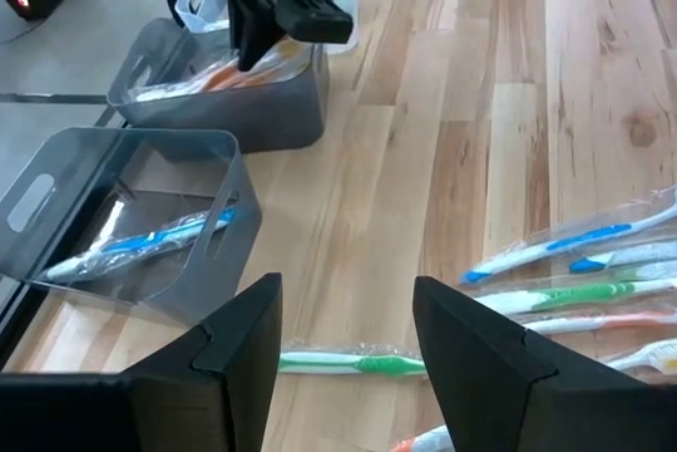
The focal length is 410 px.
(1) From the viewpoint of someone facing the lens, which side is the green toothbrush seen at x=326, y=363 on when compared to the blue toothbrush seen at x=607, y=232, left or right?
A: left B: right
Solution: B
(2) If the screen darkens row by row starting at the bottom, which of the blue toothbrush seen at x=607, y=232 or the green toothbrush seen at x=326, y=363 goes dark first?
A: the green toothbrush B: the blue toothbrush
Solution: A
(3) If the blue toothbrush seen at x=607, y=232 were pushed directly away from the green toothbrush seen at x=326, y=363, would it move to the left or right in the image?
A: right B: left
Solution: A
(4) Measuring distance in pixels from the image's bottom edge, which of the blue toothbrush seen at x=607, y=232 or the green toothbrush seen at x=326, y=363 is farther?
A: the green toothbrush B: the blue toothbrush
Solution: B
